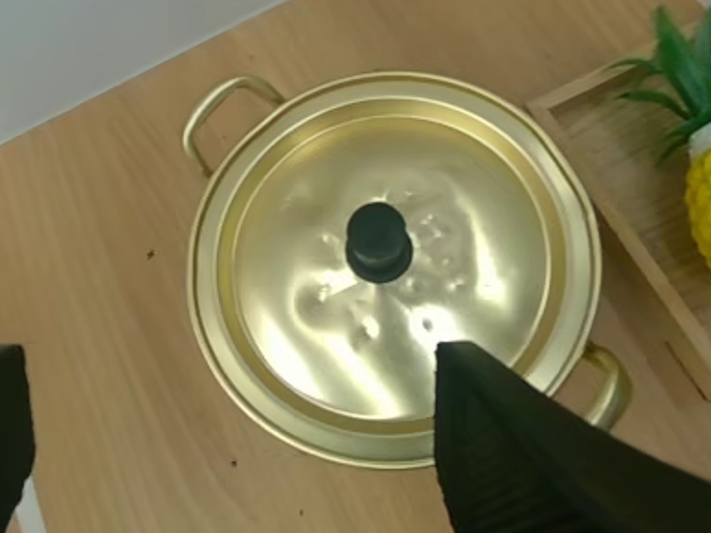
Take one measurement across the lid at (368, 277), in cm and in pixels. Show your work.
Physical span ~ 16.8 cm
Edges: (210, 367), (566, 165)
Span in the image = sqrt((566 - 210)**2 + (367 - 165)**2) = 409 px
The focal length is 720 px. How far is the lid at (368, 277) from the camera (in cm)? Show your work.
Depth = focal length * physical span / span in the image = 720 * 16.8 / 409 = 29.6 cm
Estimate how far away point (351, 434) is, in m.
0.270
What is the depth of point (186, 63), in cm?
44.6
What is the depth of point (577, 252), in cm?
28.1
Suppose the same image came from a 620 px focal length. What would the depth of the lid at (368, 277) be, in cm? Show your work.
Depth = focal length * physical span / span in the image = 620 * 16.8 / 409 = 25.5 cm
